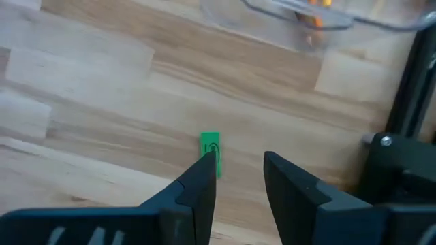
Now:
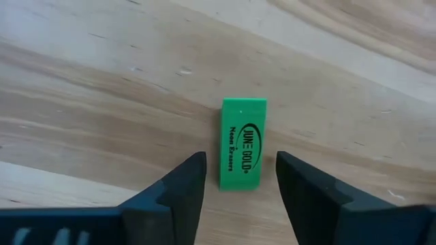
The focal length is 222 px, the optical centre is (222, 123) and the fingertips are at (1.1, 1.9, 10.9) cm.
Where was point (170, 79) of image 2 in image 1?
[177, 124]
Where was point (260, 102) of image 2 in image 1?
[217, 133]
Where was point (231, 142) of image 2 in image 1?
[205, 151]
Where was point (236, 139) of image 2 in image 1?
[207, 150]
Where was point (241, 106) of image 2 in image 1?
[209, 135]
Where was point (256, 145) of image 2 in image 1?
[217, 152]
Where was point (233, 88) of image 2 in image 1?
[205, 128]
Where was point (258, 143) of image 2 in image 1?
[218, 151]
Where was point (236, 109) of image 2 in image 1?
[206, 136]
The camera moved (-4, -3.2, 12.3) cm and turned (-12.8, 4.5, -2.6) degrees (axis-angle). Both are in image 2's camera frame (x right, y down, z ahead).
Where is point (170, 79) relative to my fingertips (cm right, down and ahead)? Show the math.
In image 1: (177, 124)
Lens distortion: small, but the parallax is too slight for a reliable depth
Estimated depth: about 9.5 cm
Right of the camera = (x - centre x) * depth / focal length = (170 - 222) * 9.5 / 222 = -2.2 cm
Down from the camera = (y - centre y) * depth / focal length = (79 - 123) * 9.5 / 222 = -1.9 cm
From the fingertips = (right, down, depth) - fingertips = (-2.2, -1.9, 9.5) - (1.1, 1.9, 10.9) = (-3.3, -3.8, -1.4) cm
If I closed now, would that point be between the fingertips? no
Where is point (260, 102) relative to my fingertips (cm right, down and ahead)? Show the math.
In image 1: (217, 133)
Lens distortion: small
Without the rotation = (217, 133) rotated by (12.8, -4.5, 2.6) degrees = (200, 82)
Parallax in x = 200 - 260 = -60 px
Pixels from centre = 200 - 222 = -22 px
Depth = (focal length * move right - pixels from centre * move ahead) / parallax = (222 * (-4) - (-22) * 12.3) / (-60) = (-888 - (-270.6)) / (-60) = -617.4 / (-60) = 10.3 cm
Right of the camera = (x - centre x) * depth / focal length = (260 - 222) * 10.3 / 222 = 1.8 cm
Down from the camera = (y - centre y) * depth / focal length = (102 - 123) * 10.3 / 222 = -1.0 cm
From the fingertips = (right, down, depth) - fingertips = (1.8, -1.0, 10.3) - (1.1, 1.9, 10.9) = (0.7, -2.9, -0.6) cm
If I closed now, would that point be between the fingertips? no
